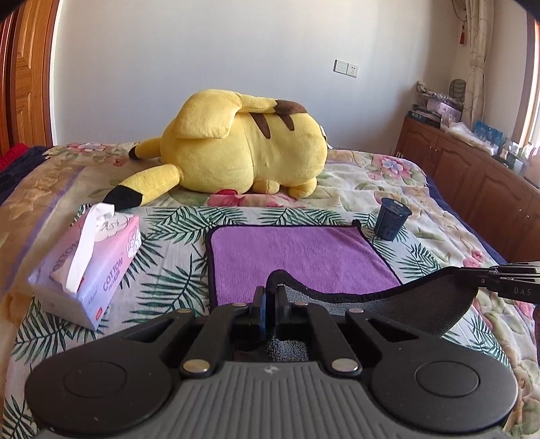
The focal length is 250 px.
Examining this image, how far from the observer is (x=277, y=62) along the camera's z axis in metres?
1.210

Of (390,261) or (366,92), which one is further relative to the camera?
(366,92)

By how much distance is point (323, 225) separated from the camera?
0.442m

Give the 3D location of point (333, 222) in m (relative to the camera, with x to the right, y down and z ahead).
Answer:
(0.115, -0.021, 0.466)

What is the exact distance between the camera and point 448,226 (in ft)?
2.021

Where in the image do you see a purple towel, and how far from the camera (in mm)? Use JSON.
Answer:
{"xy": [297, 260], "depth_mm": 353}

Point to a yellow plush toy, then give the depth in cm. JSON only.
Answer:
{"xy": [236, 149], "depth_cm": 48.3}

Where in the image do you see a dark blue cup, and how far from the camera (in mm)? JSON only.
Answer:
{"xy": [392, 218], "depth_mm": 423}

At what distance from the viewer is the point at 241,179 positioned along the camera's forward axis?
507 millimetres

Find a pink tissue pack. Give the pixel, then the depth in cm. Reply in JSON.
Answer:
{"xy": [88, 263], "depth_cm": 20.3}

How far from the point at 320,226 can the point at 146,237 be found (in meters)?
0.287

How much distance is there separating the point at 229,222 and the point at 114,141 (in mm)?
1364

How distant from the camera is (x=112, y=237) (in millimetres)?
248

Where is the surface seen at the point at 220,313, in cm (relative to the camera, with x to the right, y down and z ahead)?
(-2.0, 3.0, 9.2)

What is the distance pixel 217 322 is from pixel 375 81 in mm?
1789

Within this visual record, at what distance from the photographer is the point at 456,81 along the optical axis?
1284 mm

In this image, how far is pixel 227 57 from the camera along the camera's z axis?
113.9 cm

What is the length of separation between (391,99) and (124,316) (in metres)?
1.878

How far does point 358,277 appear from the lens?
34.3 cm

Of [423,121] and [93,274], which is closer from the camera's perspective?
[93,274]

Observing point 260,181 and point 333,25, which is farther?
point 333,25
